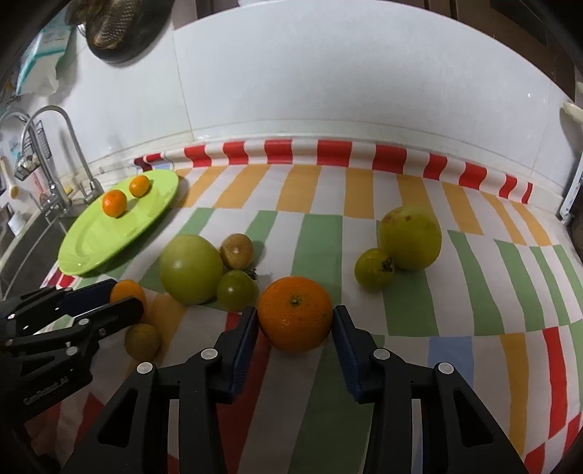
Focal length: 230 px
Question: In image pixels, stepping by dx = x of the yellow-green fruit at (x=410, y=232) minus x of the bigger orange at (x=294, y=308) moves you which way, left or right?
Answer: right

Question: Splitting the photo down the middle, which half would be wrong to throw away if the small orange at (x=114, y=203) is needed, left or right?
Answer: left

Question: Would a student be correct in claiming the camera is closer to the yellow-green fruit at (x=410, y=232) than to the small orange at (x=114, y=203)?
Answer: yes

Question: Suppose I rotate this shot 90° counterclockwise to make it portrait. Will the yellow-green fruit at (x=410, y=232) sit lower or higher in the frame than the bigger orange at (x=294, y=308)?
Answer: higher

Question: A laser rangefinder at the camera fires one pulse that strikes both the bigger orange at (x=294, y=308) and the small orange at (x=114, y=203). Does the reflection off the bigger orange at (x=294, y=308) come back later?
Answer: no

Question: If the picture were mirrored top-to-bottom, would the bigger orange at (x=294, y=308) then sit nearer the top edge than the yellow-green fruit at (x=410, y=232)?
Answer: yes

